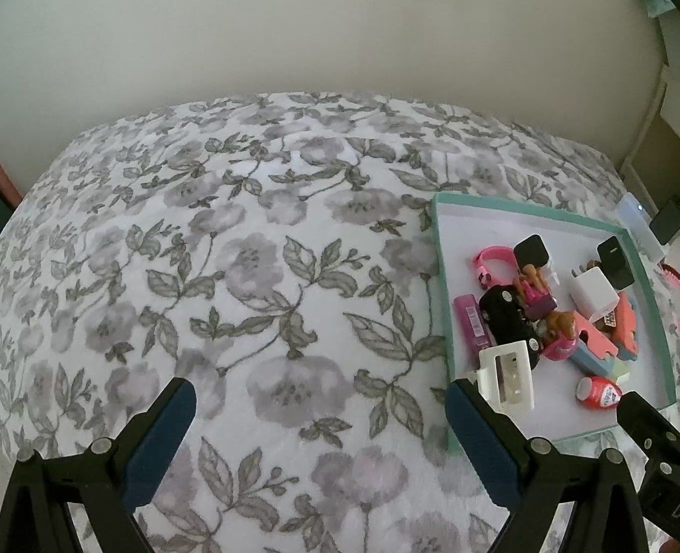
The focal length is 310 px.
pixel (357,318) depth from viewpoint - 25.0 centimetres.
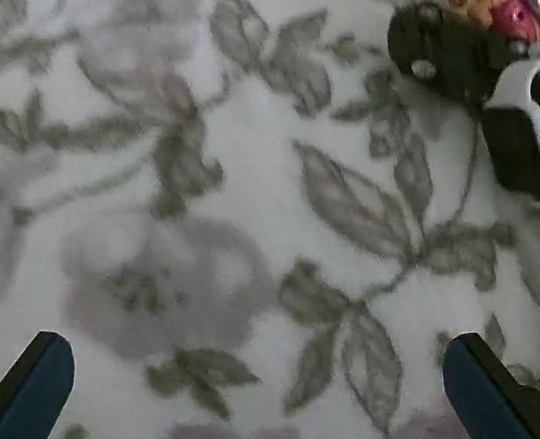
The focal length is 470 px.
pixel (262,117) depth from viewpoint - 18.4 centimetres.
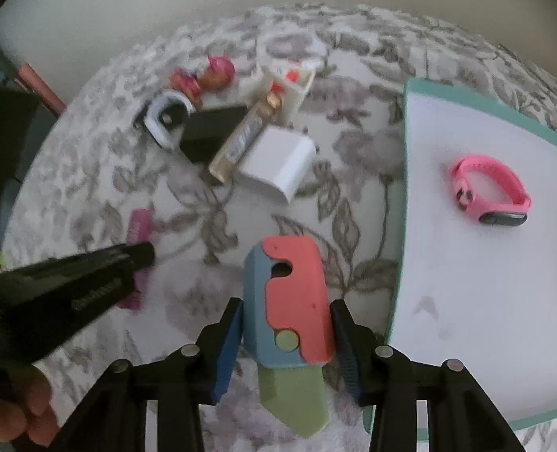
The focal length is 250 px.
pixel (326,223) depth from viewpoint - 15.4 centimetres.
